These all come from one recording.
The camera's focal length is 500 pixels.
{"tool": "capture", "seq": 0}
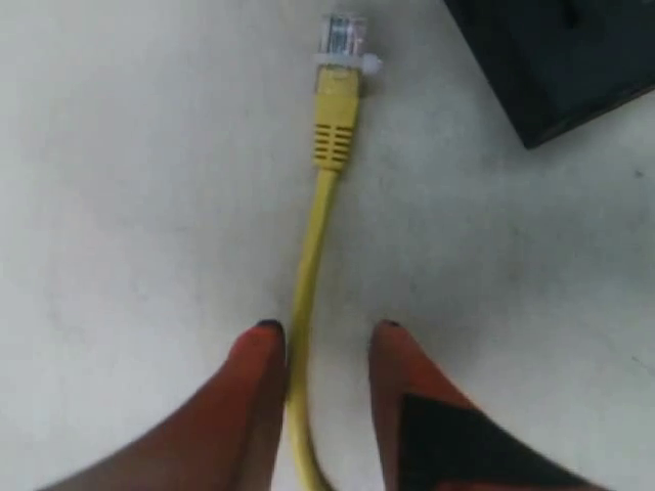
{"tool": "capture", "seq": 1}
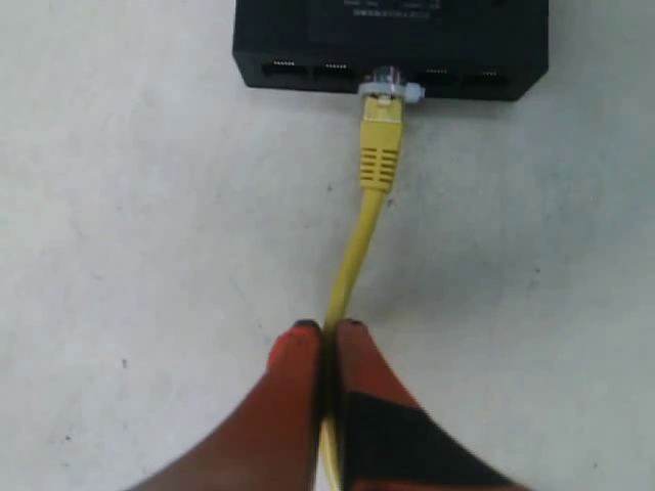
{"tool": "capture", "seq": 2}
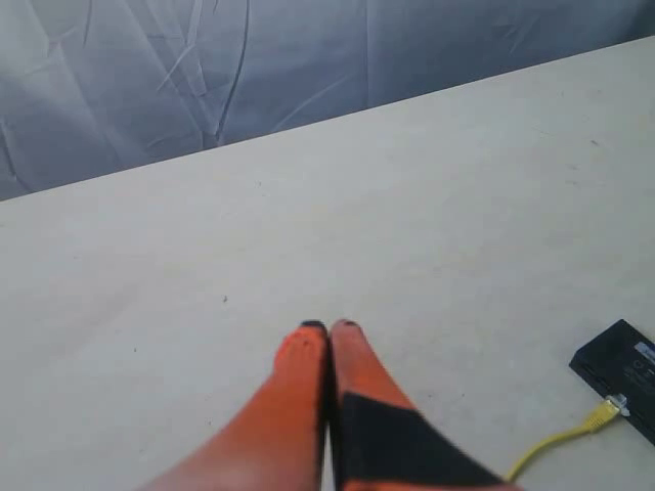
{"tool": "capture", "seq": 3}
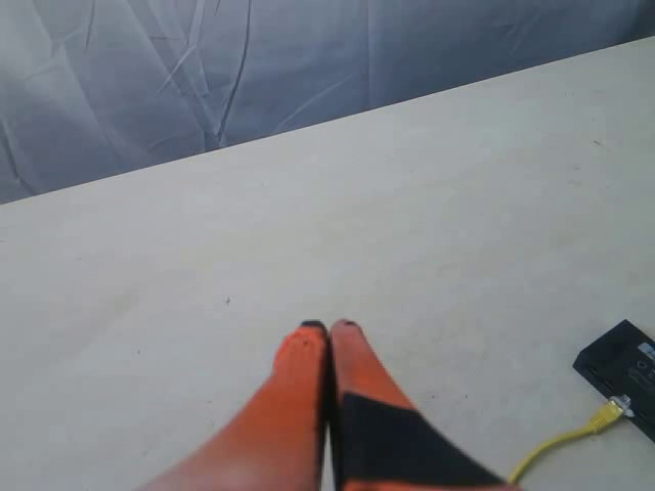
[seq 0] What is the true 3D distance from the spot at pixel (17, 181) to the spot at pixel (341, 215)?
9.3 cm.

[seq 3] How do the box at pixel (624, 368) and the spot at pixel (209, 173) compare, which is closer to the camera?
The box at pixel (624, 368).

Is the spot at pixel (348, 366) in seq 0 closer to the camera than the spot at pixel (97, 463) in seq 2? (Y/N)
Y.

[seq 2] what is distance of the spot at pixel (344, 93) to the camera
82.6 cm.

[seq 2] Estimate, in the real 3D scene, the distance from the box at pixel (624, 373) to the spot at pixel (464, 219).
21.1 cm.

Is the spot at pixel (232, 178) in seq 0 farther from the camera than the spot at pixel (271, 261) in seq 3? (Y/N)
N.

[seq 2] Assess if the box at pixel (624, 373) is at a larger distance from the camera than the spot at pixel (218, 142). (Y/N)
N.

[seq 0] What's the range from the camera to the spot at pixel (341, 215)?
13.0 cm.

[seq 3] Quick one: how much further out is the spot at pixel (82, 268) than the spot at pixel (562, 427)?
13.3 cm.

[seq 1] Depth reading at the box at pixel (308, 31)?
12.3 cm.

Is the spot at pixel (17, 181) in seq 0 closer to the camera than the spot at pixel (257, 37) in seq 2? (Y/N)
Y.

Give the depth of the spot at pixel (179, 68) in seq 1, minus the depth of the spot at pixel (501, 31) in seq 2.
-68.7 cm.

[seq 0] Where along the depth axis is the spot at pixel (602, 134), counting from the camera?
12.4 cm.

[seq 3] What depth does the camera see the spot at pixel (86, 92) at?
67.8 cm.

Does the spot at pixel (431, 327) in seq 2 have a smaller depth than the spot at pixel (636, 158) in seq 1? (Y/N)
N.

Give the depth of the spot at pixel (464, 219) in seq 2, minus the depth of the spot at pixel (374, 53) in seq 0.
39.2 cm.

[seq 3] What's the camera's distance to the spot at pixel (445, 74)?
86.2 cm.

